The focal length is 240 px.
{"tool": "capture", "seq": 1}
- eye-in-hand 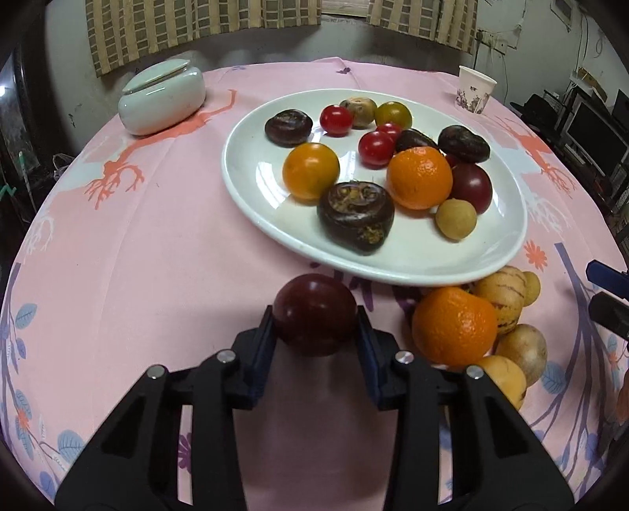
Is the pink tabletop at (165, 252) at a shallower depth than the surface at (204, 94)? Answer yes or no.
Yes
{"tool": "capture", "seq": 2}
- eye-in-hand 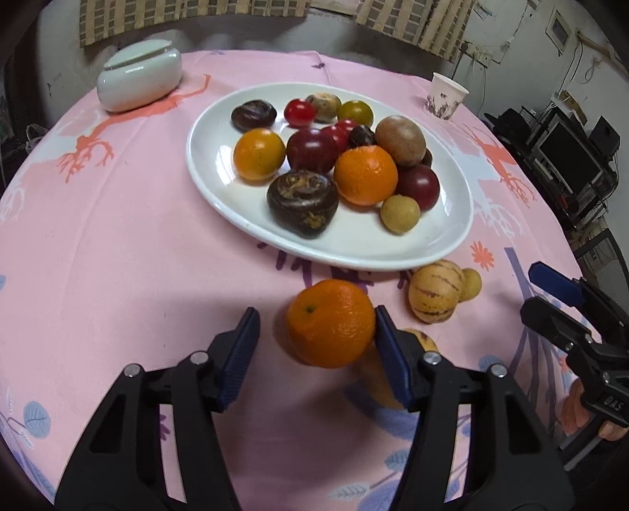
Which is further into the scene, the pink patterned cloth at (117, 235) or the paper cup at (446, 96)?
The paper cup
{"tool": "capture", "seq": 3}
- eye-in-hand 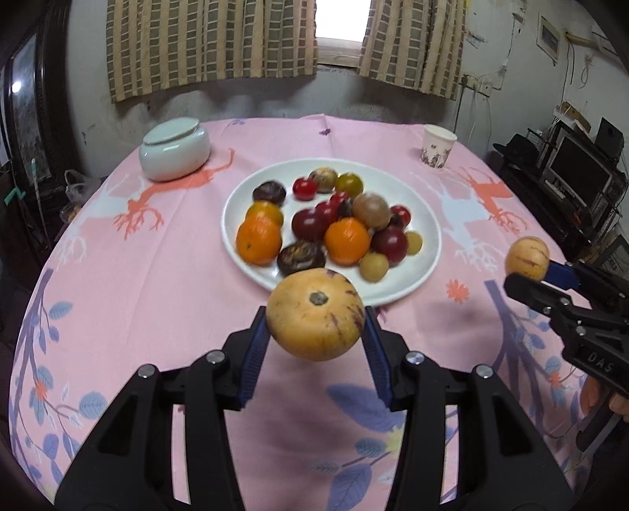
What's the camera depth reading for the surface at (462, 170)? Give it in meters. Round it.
0.45 m
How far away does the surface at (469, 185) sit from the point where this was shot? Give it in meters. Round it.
0.40 m
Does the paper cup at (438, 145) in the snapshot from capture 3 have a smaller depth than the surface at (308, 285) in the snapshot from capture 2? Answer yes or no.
No
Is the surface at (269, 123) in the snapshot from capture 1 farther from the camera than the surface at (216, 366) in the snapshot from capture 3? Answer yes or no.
Yes
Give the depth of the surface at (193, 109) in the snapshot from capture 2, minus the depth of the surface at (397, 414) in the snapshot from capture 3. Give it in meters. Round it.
0.07 m
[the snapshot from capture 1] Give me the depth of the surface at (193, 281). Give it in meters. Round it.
0.13 m
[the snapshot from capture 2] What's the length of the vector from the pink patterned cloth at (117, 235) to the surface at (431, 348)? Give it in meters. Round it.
0.21 m
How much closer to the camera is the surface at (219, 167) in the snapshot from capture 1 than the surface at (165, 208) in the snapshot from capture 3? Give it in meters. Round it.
0.11 m
